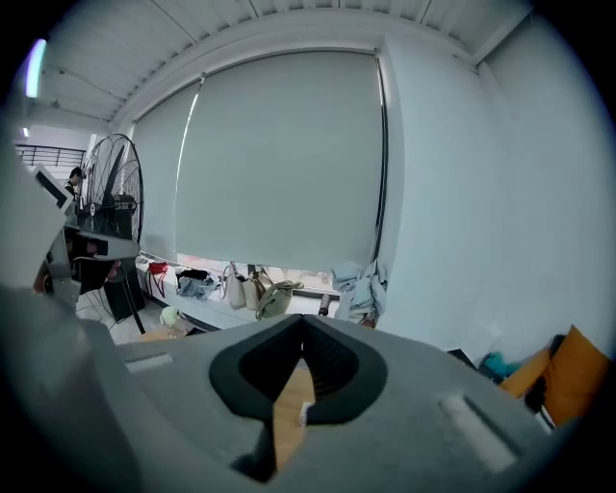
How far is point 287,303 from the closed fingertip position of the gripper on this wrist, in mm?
882

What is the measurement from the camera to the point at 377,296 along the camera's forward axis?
65.0 cm

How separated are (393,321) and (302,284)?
645 mm

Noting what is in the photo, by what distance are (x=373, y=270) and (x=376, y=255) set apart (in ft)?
0.681

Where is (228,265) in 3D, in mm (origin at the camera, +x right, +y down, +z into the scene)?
(-595, 158, 1040)

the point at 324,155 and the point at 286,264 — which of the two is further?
the point at 286,264

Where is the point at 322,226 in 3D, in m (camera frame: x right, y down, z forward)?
(0.115, -0.122, 0.974)

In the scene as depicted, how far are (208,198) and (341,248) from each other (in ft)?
3.594

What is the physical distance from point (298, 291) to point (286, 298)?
0.235 m

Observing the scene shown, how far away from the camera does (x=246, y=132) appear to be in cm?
88.4

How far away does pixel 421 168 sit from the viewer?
1.973 ft

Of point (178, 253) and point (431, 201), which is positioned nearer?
point (431, 201)

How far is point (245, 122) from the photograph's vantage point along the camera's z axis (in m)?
0.868

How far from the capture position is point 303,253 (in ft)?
3.355

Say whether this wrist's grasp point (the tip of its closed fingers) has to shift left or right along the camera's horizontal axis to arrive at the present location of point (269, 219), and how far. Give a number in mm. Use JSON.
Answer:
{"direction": "left", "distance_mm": 244}

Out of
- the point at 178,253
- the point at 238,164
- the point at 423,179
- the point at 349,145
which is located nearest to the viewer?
the point at 423,179

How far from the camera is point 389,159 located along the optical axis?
80.6 centimetres

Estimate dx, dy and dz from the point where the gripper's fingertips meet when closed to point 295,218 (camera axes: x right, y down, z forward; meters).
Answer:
(-0.067, -0.235, 0.872)

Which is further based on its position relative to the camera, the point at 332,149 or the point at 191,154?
the point at 191,154

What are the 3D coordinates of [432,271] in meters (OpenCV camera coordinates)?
(0.738, 0.153, 0.684)

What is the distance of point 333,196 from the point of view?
92.8 centimetres

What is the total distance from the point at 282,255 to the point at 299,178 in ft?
1.802

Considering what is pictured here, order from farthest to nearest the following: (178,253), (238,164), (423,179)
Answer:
(178,253) > (238,164) > (423,179)

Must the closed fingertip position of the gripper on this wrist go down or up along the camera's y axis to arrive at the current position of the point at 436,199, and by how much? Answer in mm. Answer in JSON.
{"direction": "up", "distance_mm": 298}

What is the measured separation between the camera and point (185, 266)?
1.218 metres

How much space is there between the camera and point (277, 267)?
1.062 m

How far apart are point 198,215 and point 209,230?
0.555 feet
